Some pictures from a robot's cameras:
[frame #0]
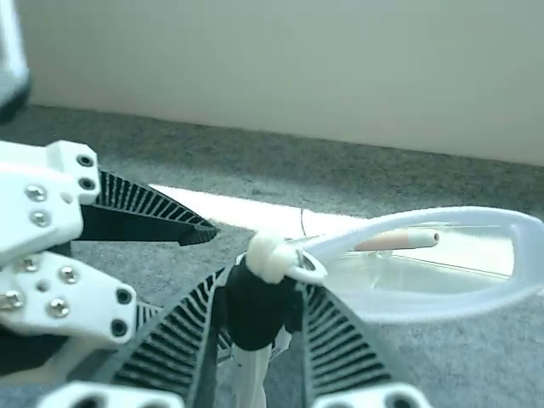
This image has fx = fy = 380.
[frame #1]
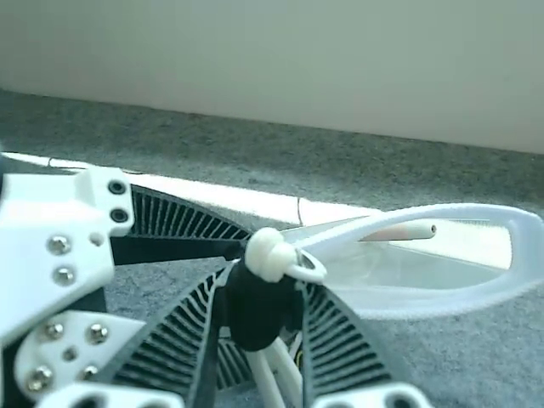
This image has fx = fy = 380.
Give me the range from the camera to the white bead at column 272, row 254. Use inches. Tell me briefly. It's roughly 4.3 inches from the lens.
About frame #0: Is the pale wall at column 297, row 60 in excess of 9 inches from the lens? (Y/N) Y.
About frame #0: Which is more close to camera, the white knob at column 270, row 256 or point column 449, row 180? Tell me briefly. The white knob at column 270, row 256 sits closer.
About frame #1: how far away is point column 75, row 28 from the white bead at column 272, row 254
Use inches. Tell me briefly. Approximately 21.9 inches.
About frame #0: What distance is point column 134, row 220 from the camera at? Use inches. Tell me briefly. About 6.5 inches.
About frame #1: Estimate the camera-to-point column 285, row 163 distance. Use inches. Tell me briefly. Maybe 18.0 inches.
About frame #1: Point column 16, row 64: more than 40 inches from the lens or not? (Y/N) N.
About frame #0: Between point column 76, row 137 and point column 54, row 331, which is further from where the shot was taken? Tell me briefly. Looks like point column 76, row 137.
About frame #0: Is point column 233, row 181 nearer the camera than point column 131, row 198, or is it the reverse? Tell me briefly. Closer: point column 131, row 198
